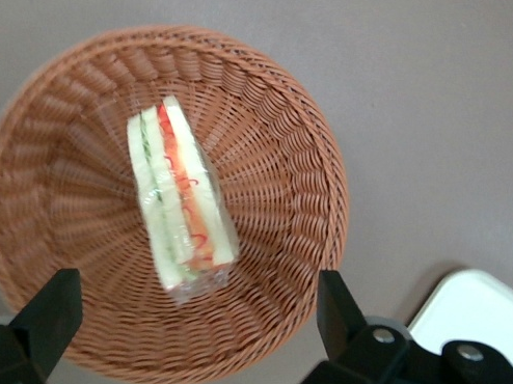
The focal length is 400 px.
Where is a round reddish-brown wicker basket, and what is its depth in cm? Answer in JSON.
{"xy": [57, 201], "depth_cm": 35.3}
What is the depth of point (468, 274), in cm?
39.1
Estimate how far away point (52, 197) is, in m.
0.351
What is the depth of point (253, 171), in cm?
36.0
